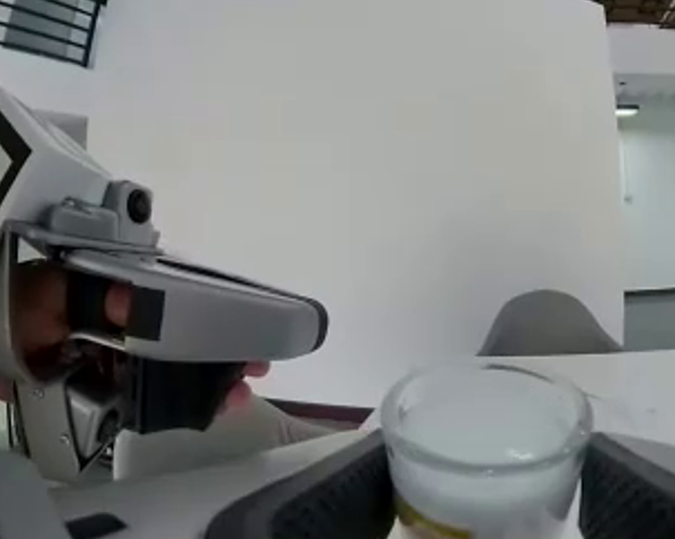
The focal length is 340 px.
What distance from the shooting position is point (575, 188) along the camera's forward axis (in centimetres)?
111.3

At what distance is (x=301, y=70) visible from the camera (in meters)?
1.711

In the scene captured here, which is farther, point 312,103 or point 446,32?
point 312,103

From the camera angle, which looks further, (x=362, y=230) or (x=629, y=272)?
(x=629, y=272)

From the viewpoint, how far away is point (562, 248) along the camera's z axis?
45.88 inches

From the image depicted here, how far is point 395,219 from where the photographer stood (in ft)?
5.005

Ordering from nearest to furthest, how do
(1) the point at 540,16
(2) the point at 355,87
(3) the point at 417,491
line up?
1. (3) the point at 417,491
2. (1) the point at 540,16
3. (2) the point at 355,87

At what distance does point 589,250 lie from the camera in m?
1.107

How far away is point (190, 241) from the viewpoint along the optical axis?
2.192 meters

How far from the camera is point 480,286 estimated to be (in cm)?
136.1

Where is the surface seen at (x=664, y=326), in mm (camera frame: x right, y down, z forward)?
(2911, 544, 2060)

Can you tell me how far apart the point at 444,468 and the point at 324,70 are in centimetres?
189.9

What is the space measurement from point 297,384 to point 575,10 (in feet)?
7.726

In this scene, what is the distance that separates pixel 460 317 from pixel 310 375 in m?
0.891

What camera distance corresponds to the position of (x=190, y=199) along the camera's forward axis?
216.2 cm

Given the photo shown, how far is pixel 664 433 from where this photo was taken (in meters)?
0.251

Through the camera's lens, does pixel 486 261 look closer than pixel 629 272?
Yes

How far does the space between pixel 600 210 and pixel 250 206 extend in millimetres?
1744

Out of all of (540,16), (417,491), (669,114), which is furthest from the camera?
(669,114)

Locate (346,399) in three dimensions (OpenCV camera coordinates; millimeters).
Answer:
(20, 686, 1776)

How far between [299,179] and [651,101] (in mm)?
4288

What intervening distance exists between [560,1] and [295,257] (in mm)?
1785

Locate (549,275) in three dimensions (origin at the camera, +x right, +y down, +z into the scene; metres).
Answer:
(0.862, 0.021, 1.205)
